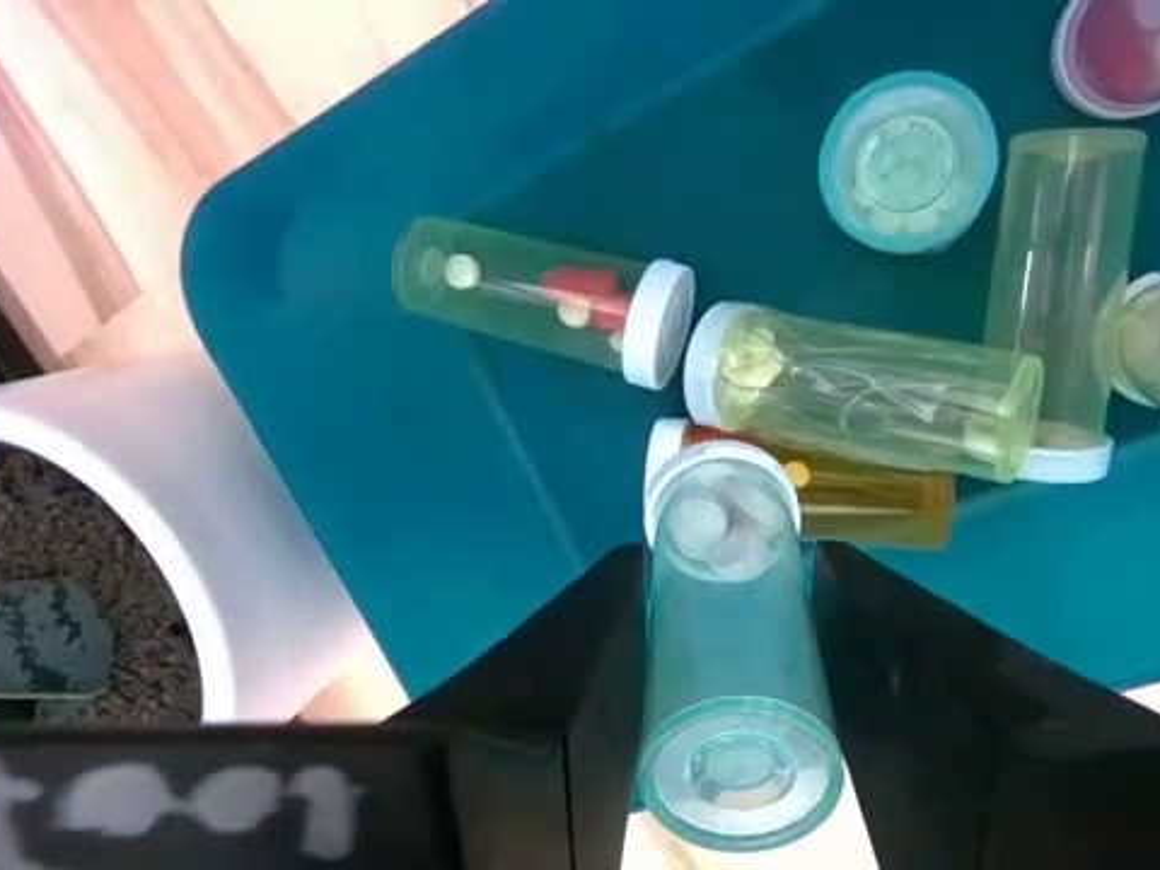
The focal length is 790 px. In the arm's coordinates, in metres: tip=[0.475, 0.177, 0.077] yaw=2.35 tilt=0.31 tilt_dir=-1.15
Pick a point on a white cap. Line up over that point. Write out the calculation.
White cap: at (658, 317)
Going straight down, the gripper lands at: (740, 579)
Offset right in the picture ≈ -0.027 m
Offset up in the picture ≈ 0.032 m
Picture right, in the arm's axes = (cos(yaw), sin(yaw)) = (cos(2.35), sin(2.35)) = (-0.703, 0.711)
Picture up, in the arm's axes = (-sin(yaw), cos(yaw)) = (-0.711, -0.703)
Move = offset right · picture right + offset up · picture up = -0.027 · (-0.703, 0.711) + 0.032 · (-0.711, -0.703) = (-0.004, -0.042) m
Goal = tip + move = (0.475, 0.177) + (-0.004, -0.042) = (0.471, 0.135) m
Distance to move = √((-0.004)² + (-0.042)²) = 0.042 m
Lined up before moving (within 0.02 m)? 0.042 ≥ 0.02, so no
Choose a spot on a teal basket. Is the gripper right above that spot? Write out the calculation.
Teal basket: at (600, 124)
Going straight down, the gripper lands at: (740, 579)
Offset right in the picture ≈ -0.044 m
Offset up in the picture ≈ 0.070 m
Picture right, in the arm's axes = (cos(yaw), sin(yaw)) = (cos(2.35), sin(2.35)) = (-0.703, 0.711)
Picture up, in the arm's axes = (-sin(yaw), cos(yaw)) = (-0.711, -0.703)
Move = offset right · picture right + offset up · picture up = -0.044 · (-0.703, 0.711) + 0.070 · (-0.711, -0.703) = (-0.019, -0.080) m
Goal = tip + move = (0.475, 0.177) + (-0.019, -0.080) = (0.456, 0.097) m
Distance to move = √((-0.019)² + (-0.080)²) = 0.082 m
Lined up (within 0.02 m)? 0.082 ≥ 0.02, so no
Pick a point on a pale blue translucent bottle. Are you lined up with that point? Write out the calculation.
Pale blue translucent bottle: at (740, 750)
Going straight down, the gripper lands at: (740, 579)
Offset right in the picture ≈ 0.006 m
Offset up in the picture ≈ -0.006 m
Picture right, in the arm's axes = (cos(yaw), sin(yaw)) = (cos(2.35), sin(2.35)) = (-0.703, 0.711)
Picture up, in the arm's axes = (-sin(yaw), cos(yaw)) = (-0.711, -0.703)
Move = offset right · picture right + offset up · picture up = 0.006 · (-0.703, 0.711) + (-0.006) · (-0.711, -0.703) = (0.000, 0.008) m
Goal = tip + move = (0.475, 0.177) + (0.000, 0.008) = (0.475, 0.185) m
Distance to move = √(0.000² + 0.008²) = 0.008 m
Lined up (within 0.02 m)? 0.008 < 0.02, so yes
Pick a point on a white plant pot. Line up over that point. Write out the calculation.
White plant pot: at (138, 426)
Going straight down, the gripper lands at: (740, 579)
Offset right in the picture ≈ -0.119 m
Offset up in the picture ≈ 0.013 m
Picture right, in the arm's axes = (cos(yaw), sin(yaw)) = (cos(2.35), sin(2.35)) = (-0.703, 0.711)
Picture up, in the arm's axes = (-sin(yaw), cos(yaw)) = (-0.711, -0.703)
Move = offset right · picture right + offset up · picture up = -0.119 · (-0.703, 0.711) + 0.013 · (-0.711, -0.703) = (0.074, -0.094) m
Goal = tip + move = (0.475, 0.177) + (0.074, -0.094) = (0.549, 0.083) m
Distance to move = √(0.074² + (-0.094)²) = 0.120 m
Lined up before moving (within 0.02 m)? 0.120 ≥ 0.02, so no
